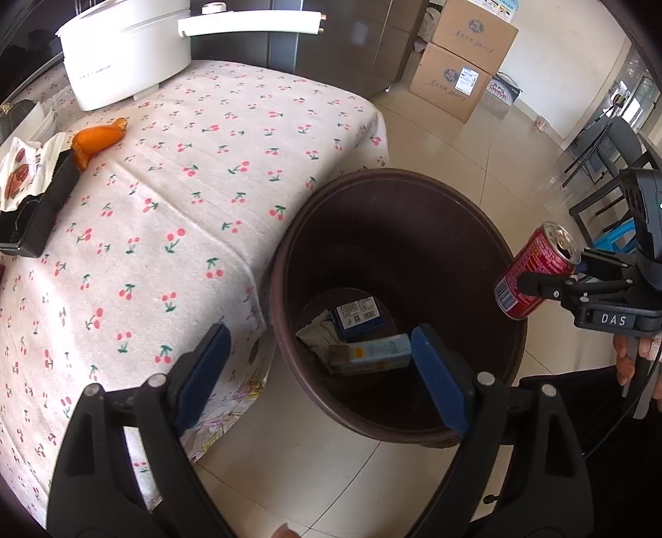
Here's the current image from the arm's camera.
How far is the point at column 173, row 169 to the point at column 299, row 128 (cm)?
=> 12.1 centimeters
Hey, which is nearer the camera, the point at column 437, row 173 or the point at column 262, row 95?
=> The point at column 262, row 95
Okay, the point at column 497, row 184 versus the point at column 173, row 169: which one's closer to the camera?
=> The point at column 173, row 169
